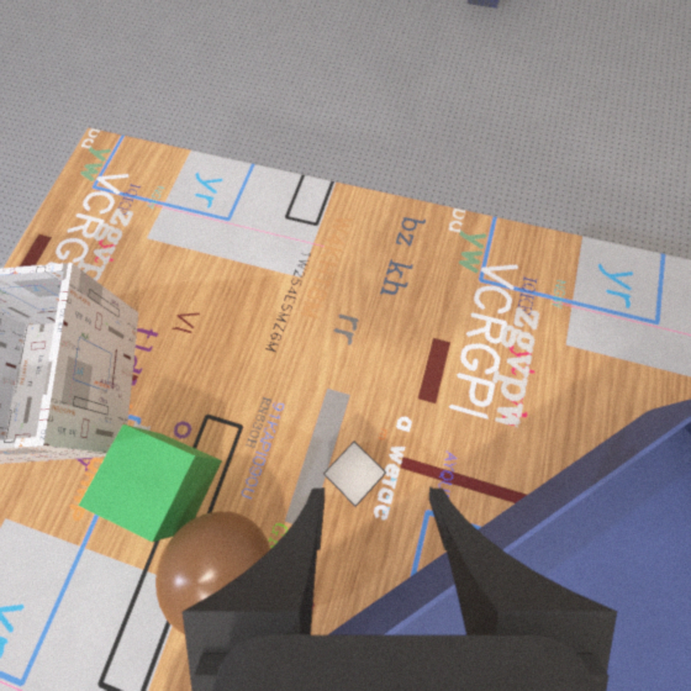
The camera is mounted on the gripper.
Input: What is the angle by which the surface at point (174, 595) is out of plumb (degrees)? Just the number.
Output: 66
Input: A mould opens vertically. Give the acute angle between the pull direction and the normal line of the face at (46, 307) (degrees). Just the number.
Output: 90
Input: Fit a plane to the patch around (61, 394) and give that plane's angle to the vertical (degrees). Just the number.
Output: 0
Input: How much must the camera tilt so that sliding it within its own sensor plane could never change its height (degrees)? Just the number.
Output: 18
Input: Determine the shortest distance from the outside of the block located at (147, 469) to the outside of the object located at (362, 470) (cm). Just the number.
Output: 7.6
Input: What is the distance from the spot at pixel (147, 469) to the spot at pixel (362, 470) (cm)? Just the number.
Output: 13.1
